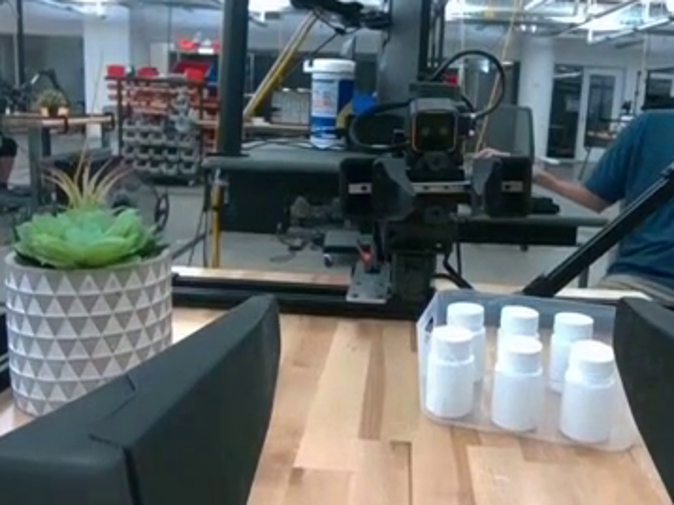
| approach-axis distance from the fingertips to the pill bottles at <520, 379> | 34.6 centimetres |
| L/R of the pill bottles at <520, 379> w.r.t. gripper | Right |
